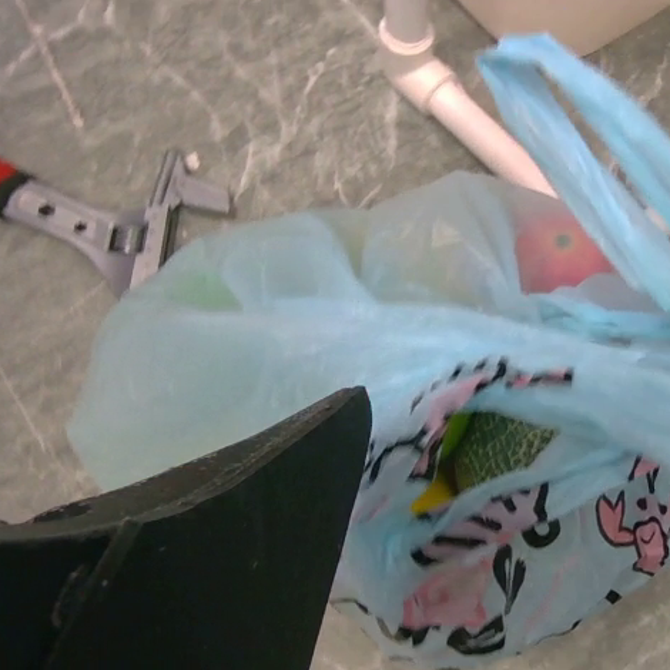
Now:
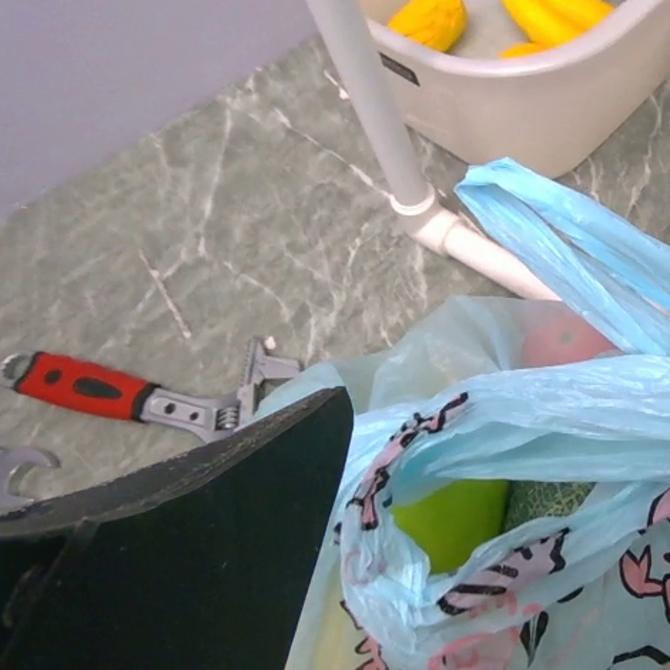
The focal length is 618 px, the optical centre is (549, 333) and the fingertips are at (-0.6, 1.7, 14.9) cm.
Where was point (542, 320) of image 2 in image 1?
[538, 216]
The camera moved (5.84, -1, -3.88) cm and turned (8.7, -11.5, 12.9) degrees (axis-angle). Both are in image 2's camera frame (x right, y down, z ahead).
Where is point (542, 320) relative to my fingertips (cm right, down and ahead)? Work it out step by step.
Same point in image 1: (538, 216)
Lens distortion: small
With the camera's turn undone = (538, 216) rotated by (-8.7, 11.5, -12.9) degrees = (646, 301)
Parallax in x = 646 - 542 = 104 px
Pixels from centre = 646 - 549 = 97 px
Depth = (focal length * move right - pixels from centre * move ahead) / parallax = (618 * 5.84 - 97 * (-3.88)) / 104 = (3609.12 - (-376.36)) / 104 = 3985.48 / 104 = 38.3 cm
Right of the camera = (x - centre x) * depth / focal length = (542 - 549) * 38.3 / 618 = -0.4 cm
Down from the camera = (y - centre y) * depth / focal length = (320 - 333) * 38.3 / 618 = -0.8 cm
Offset = (right, down, depth) - fingertips = (-0.4, -0.8, 38.3) - (-0.6, 1.7, 14.9) = (0.2, -2.5, 23.4) cm
Between the fingers? no
